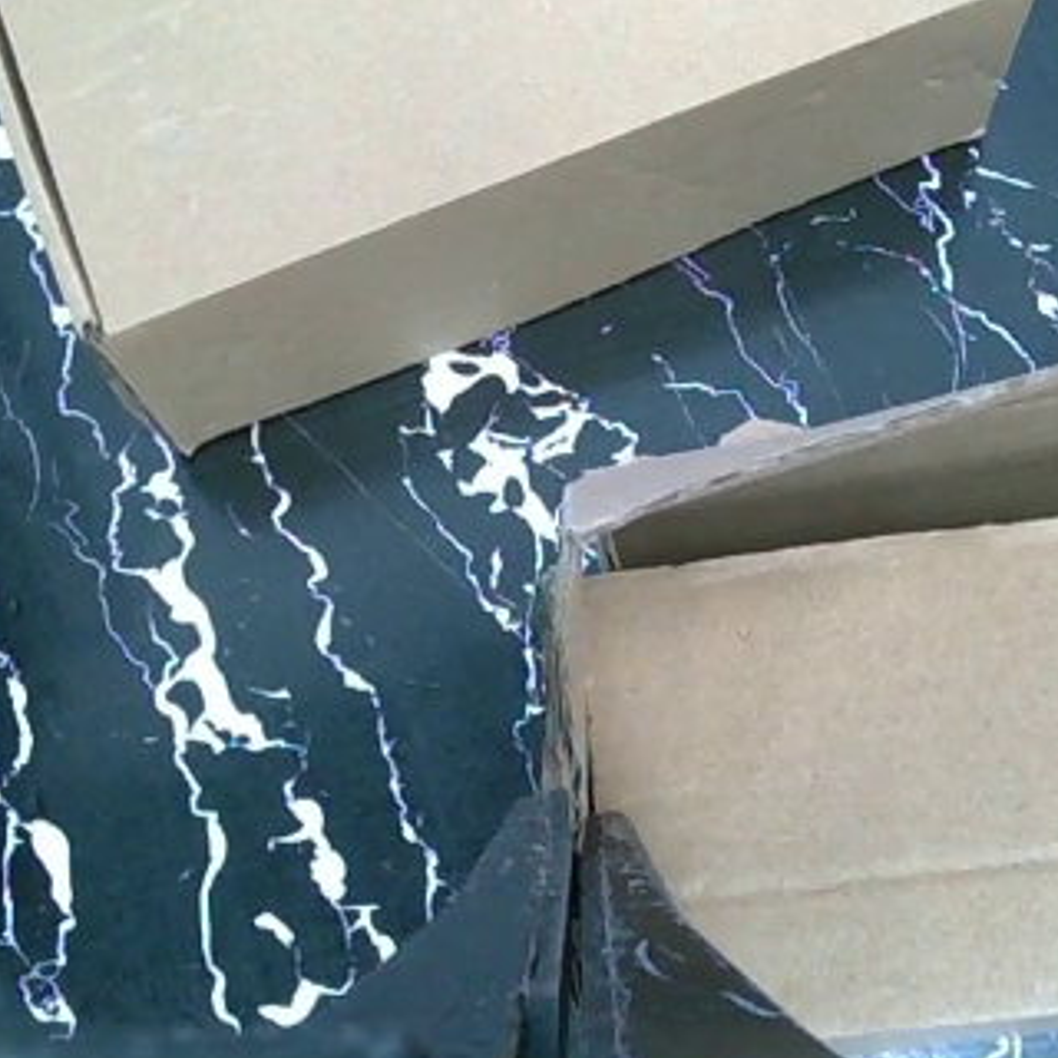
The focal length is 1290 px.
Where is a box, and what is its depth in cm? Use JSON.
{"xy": [345, 120], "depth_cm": 33.0}
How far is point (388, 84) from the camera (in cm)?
33.2
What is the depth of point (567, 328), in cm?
37.8
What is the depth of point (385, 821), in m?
0.339
